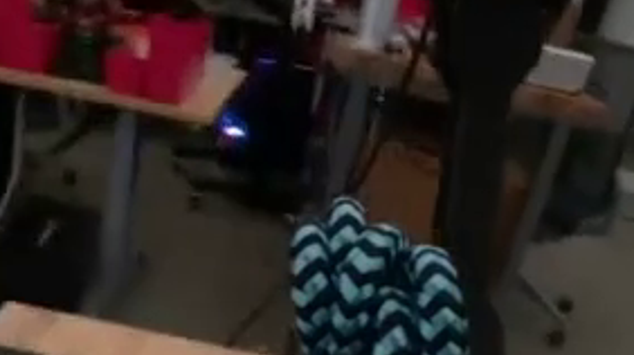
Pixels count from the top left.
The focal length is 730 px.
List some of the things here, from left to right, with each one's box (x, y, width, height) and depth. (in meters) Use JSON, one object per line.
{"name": "red plastic bin", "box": [103, 45, 45, 52], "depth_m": 1.971}
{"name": "red plastic bin", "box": [144, 16, 70, 87], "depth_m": 1.958}

